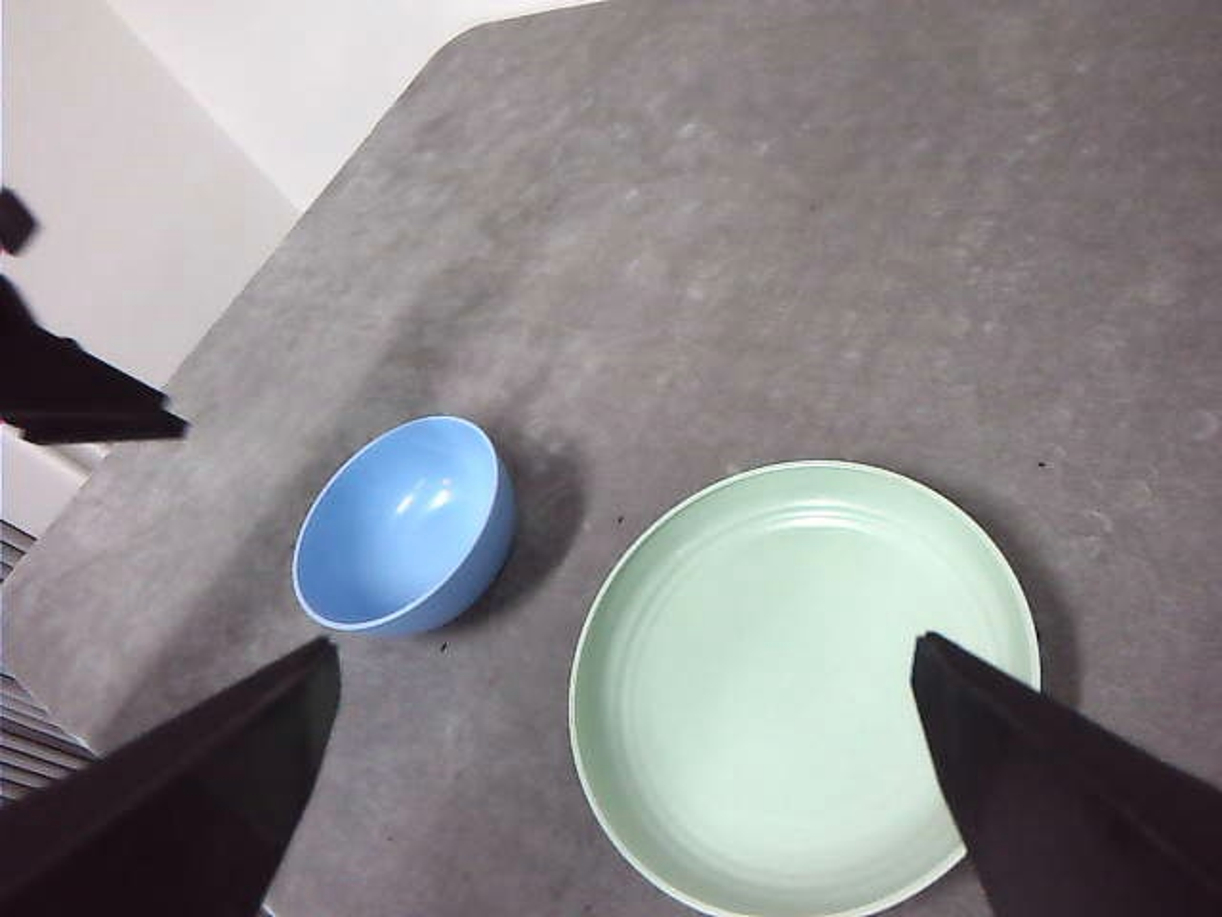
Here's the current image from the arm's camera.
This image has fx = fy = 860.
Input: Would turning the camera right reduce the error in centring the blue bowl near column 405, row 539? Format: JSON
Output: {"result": "no"}
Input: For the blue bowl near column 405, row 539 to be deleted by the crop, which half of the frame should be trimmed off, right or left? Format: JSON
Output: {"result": "left"}
